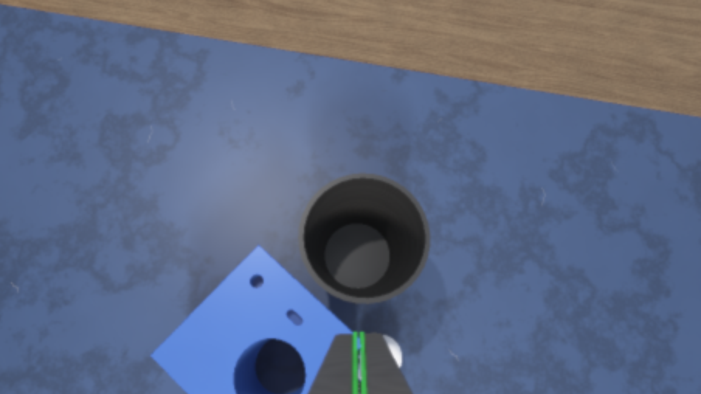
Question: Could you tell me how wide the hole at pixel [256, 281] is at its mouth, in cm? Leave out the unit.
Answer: 0.8

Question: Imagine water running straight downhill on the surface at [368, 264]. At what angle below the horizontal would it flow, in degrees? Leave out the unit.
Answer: 0

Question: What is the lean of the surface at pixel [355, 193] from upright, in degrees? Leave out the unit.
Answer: 9

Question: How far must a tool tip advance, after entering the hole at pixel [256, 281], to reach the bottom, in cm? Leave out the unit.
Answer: 1.0

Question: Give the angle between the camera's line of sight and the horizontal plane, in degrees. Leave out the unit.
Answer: 73

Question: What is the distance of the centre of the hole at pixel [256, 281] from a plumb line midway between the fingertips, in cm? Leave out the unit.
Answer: 6.1

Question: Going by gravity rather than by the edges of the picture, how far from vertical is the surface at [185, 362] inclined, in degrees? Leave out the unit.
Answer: 90

